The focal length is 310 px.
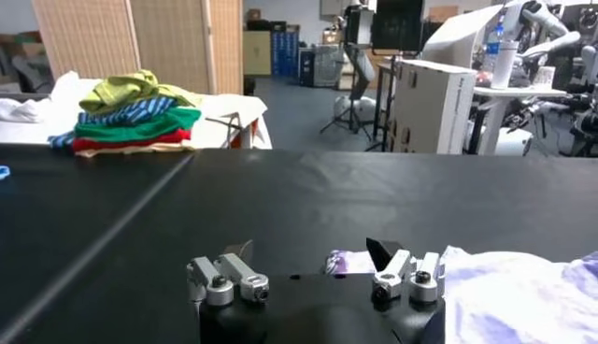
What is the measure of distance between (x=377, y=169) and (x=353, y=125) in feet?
10.53

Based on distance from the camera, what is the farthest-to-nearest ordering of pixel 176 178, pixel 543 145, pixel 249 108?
1. pixel 543 145
2. pixel 249 108
3. pixel 176 178

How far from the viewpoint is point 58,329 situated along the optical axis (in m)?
0.25

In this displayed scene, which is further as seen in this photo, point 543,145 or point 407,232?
point 543,145

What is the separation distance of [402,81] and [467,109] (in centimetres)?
55.2

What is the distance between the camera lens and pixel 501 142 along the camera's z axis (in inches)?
101.67

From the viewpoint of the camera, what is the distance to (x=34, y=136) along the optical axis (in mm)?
705

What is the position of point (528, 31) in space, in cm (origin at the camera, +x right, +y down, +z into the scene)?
(182.1, -112.0, 241.3)

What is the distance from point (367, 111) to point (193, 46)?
7.423 ft

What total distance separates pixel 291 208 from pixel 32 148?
593 mm

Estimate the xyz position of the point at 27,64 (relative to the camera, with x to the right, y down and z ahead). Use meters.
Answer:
(-1.883, -0.749, 2.105)

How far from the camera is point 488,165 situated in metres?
0.56

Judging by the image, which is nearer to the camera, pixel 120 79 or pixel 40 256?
pixel 40 256

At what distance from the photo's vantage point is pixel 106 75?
192.9 centimetres

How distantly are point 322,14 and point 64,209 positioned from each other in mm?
7408

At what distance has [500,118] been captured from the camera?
143.5 cm

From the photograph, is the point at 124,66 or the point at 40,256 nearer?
the point at 40,256

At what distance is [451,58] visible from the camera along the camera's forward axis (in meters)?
2.38

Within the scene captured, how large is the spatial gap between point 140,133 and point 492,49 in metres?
1.47

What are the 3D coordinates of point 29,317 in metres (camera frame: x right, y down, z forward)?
(-0.231, 0.124, 0.260)

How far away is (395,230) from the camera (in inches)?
14.90

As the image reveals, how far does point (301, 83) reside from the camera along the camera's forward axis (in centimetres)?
659.8

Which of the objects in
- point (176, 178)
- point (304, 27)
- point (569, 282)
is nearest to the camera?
point (569, 282)
